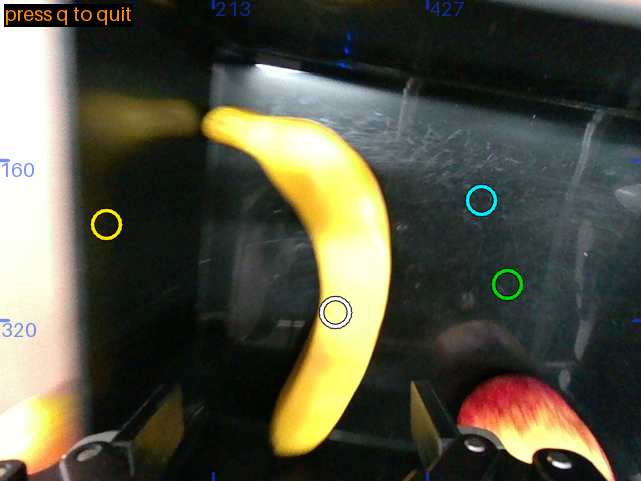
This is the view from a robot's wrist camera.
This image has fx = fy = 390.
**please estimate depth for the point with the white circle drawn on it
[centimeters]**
It's about 18.8 cm away.

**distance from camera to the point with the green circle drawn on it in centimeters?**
The camera is 21.7 cm from the point with the green circle drawn on it.

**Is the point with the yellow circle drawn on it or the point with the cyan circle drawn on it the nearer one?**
Pretty sure it's the point with the yellow circle drawn on it.

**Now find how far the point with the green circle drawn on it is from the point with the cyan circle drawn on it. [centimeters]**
About 5.1 cm.

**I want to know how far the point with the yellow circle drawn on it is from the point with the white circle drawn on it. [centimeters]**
roughly 10.5 cm

